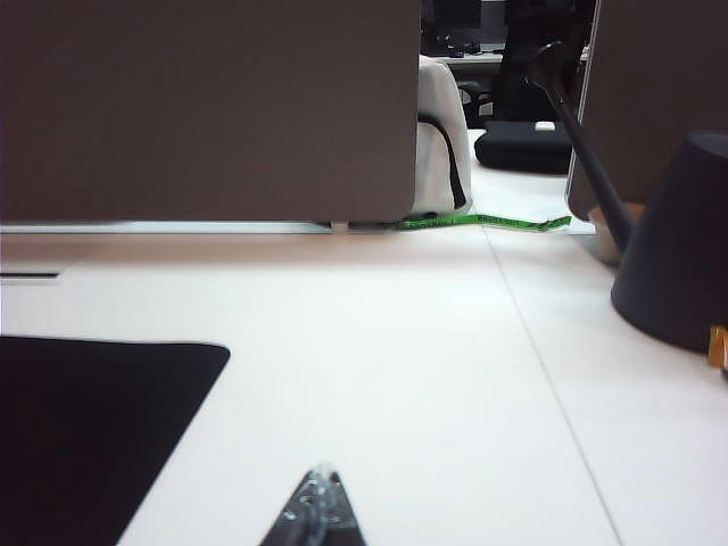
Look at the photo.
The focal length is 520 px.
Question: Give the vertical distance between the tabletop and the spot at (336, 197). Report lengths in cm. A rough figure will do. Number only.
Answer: 5

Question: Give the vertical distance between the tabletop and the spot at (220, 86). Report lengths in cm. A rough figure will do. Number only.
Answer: 19

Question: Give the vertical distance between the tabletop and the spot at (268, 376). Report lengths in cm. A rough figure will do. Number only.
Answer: 0

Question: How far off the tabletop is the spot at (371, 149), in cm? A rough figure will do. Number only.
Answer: 12

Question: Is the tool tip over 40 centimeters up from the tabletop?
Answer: No.

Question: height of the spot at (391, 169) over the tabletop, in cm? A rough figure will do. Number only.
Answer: 9

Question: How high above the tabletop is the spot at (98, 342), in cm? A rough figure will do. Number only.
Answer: 0

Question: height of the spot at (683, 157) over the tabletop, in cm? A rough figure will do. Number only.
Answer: 16

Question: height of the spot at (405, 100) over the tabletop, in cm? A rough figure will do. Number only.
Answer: 18

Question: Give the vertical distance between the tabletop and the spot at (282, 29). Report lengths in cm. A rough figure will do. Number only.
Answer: 26

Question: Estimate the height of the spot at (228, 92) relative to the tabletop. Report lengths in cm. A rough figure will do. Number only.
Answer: 19

